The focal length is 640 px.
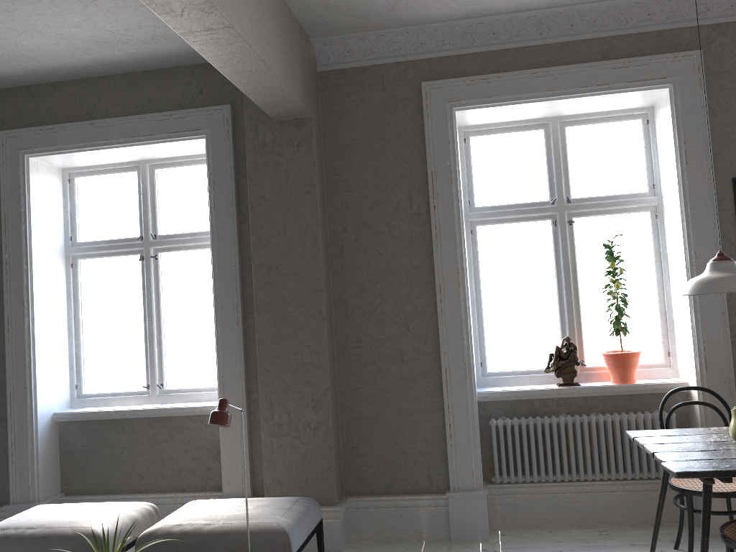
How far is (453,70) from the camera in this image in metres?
4.22

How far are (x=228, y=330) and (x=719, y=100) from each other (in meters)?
3.50

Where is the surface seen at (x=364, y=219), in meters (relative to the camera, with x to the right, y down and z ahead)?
(-0.21, -0.38, 4.25)

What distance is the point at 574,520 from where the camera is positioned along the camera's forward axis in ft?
13.6

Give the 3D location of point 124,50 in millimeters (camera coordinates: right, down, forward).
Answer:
(-1779, -1481, 4183)

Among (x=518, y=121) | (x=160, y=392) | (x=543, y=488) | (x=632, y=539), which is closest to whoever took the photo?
(x=632, y=539)

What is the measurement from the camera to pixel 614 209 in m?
4.41

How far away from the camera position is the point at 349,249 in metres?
4.25

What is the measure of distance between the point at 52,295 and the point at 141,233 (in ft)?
2.56

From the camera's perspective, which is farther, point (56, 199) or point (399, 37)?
point (56, 199)

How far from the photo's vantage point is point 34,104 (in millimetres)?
4631

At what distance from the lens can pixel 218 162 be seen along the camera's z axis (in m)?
4.38

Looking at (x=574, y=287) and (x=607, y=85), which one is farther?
(x=574, y=287)

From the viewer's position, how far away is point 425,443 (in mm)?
4117

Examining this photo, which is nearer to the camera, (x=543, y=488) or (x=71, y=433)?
(x=543, y=488)

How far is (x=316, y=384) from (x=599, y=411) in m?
1.86

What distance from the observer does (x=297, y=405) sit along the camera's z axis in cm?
404

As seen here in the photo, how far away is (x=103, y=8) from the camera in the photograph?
3.63m

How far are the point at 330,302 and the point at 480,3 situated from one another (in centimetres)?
209

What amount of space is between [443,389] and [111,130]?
2.94 meters

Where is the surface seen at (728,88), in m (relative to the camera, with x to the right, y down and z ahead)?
(2.08, -1.17, 3.97)

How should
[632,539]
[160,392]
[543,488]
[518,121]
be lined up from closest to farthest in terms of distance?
[632,539] → [543,488] → [518,121] → [160,392]

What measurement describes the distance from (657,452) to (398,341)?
1737 millimetres
